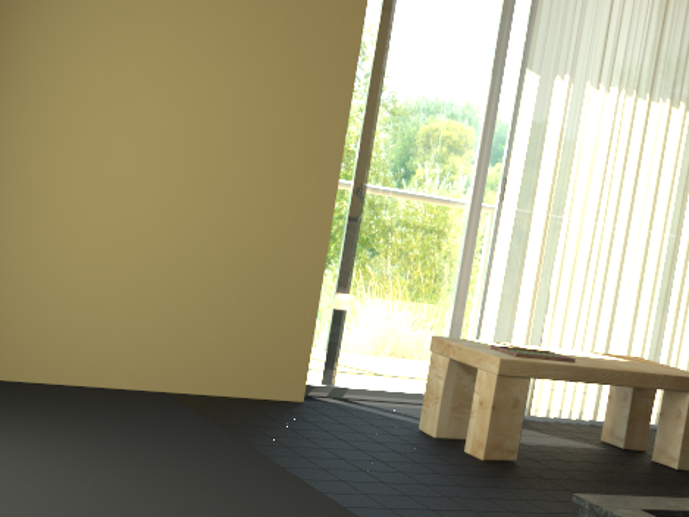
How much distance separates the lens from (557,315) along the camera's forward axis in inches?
244

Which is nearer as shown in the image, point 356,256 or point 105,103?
point 105,103

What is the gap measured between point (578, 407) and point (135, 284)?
2.33 m

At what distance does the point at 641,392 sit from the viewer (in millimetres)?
5766

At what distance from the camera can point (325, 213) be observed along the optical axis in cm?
563

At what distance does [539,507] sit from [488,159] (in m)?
2.23

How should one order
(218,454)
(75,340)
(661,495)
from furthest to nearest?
(75,340)
(661,495)
(218,454)

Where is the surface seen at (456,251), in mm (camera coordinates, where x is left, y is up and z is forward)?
(-529, 32, 6153)

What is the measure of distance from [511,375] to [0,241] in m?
2.03

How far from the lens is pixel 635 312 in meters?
6.41

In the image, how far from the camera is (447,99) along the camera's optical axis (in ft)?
19.8

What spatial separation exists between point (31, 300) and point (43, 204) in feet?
1.23

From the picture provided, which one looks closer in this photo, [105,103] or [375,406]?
[105,103]

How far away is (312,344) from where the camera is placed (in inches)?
224

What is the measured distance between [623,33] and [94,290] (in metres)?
2.80

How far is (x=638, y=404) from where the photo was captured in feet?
18.9

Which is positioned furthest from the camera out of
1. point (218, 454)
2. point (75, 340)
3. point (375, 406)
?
point (375, 406)

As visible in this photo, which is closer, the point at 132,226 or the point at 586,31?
the point at 132,226

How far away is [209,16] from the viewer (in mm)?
5288

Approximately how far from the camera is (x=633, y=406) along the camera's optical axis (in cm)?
576

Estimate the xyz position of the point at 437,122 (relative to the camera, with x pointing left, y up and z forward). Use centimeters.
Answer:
(-43, 63, 602)

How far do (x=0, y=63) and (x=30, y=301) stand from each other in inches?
36.2

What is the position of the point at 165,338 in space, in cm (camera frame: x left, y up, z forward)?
(73, -33, 537)
